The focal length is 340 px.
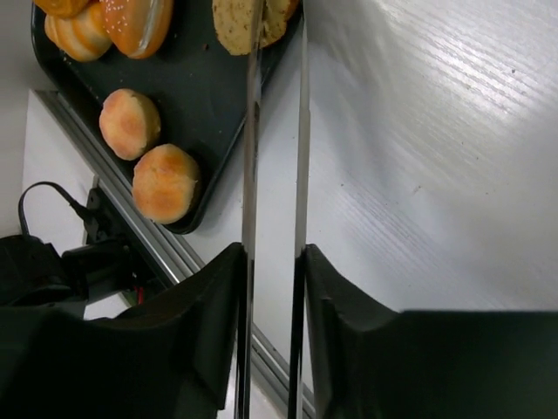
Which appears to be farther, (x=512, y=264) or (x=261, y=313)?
(x=261, y=313)

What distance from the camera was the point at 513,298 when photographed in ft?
0.583

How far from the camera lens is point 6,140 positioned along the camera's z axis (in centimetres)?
50.7

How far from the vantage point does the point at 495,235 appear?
177 millimetres

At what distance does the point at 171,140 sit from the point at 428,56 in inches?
9.23

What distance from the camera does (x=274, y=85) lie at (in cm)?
24.2

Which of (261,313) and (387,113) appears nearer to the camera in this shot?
(387,113)

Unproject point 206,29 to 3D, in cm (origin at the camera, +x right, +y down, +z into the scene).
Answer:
(-6.4, -14.1, 27.0)

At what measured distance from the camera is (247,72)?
0.253m

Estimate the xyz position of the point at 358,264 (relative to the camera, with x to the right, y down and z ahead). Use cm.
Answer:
(4.8, 3.8, 22.9)

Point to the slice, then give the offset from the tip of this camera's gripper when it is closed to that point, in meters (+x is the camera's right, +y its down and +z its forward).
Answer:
(235, 23), offset (-0.027, -0.138, 0.071)

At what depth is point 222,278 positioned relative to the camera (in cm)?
10.5

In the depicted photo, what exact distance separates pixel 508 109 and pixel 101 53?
1.213 feet

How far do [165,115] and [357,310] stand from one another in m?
0.298

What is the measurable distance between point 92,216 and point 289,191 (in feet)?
0.979

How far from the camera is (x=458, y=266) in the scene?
191mm

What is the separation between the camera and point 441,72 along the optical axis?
7.00 inches

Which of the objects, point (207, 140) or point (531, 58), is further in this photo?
point (207, 140)
